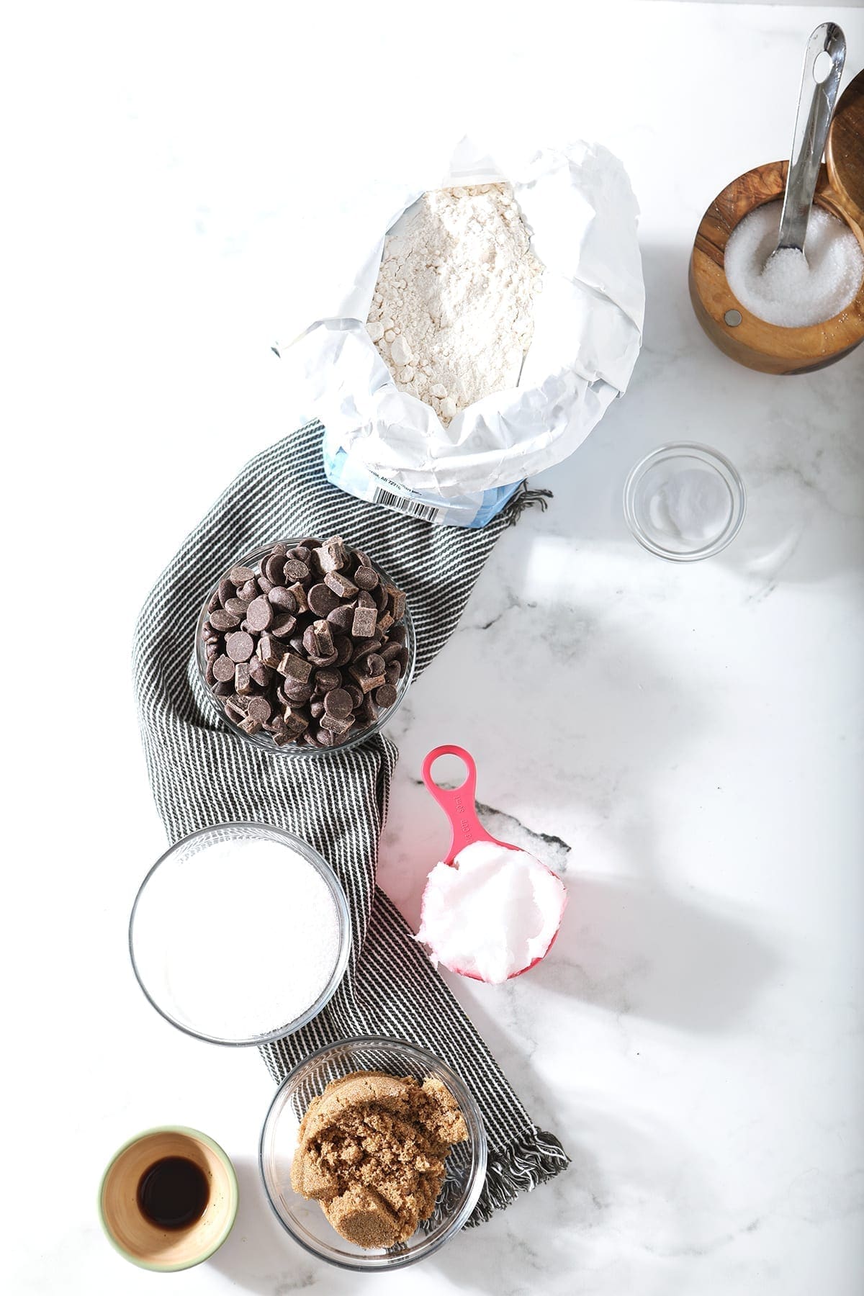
The distance from the camera to the open white flour bag near (552, 362) is 642 millimeters.
Looking through the camera, the metal measuring spoon near (810, 134) is about 668 millimeters away.
The segment joining the pink measuring cup near (466, 824) and the glass bowl of white sugar near (238, 934) has a length of 125 millimeters.
The depth of the small glass dish near (311, 1212) is 675 millimeters.
In camera coordinates, the glass bowl of white sugar near (238, 934) has a depth of 670 millimeters.
Taking depth into account, the small glass dish near (311, 1212) and the gray striped dish towel near (328, 779) are 209 millimeters apart.
The pink measuring cup near (466, 824) lies at roughly 703 millimeters from the camera.
